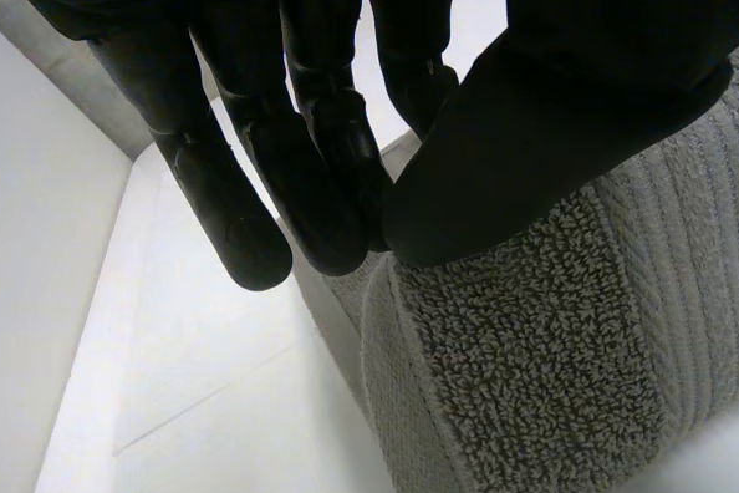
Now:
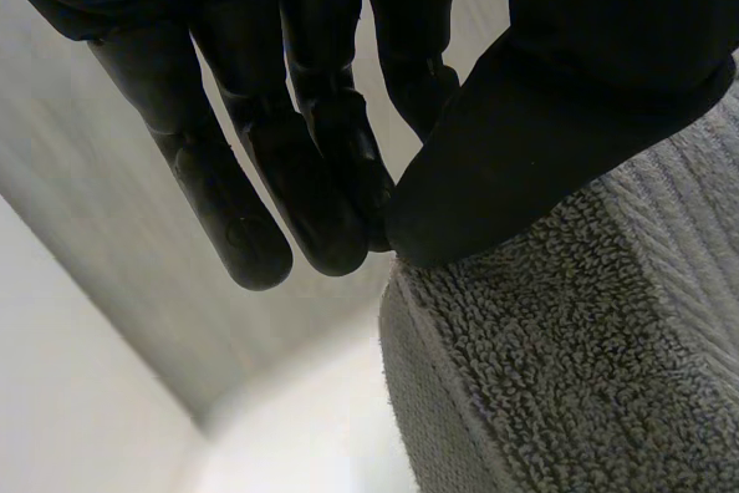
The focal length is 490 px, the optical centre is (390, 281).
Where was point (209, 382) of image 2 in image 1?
[129, 114]
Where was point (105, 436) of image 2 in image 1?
[37, 141]
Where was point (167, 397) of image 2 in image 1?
[90, 125]
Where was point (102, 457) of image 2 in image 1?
[40, 156]
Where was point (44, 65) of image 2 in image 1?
out of view
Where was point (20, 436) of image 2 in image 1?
out of view
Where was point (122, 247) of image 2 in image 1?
out of view
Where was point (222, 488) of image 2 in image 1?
[152, 188]
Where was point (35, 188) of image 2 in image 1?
out of view
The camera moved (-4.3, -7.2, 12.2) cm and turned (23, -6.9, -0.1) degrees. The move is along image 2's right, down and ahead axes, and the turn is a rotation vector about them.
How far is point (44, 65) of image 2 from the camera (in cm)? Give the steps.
Same point in image 1: out of view, so can't triangulate
Depth by eye ~ 50.2 cm
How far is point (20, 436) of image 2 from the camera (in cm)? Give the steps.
Same point in image 1: out of view, so can't triangulate
Depth by eye ~ 36.8 cm
